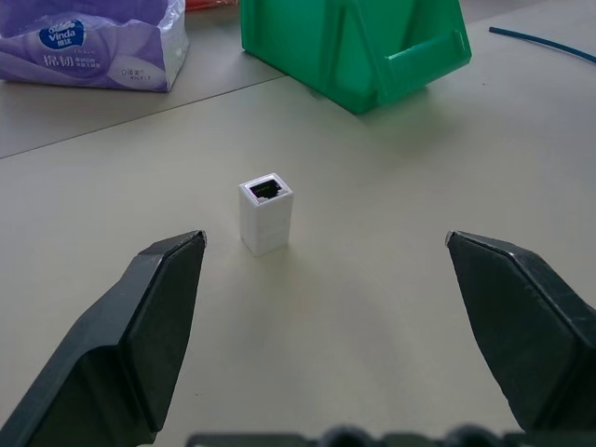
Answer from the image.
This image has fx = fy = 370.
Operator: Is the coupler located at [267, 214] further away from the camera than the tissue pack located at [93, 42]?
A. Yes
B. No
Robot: B
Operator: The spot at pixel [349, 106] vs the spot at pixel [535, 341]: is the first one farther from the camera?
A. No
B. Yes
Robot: B
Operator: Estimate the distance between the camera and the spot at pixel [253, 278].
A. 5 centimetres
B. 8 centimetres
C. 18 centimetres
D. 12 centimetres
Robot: C
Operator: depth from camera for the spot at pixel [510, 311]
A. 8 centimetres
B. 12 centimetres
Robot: A
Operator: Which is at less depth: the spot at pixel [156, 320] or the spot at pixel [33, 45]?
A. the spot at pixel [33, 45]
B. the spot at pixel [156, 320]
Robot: B
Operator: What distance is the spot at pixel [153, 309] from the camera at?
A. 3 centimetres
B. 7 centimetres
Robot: B
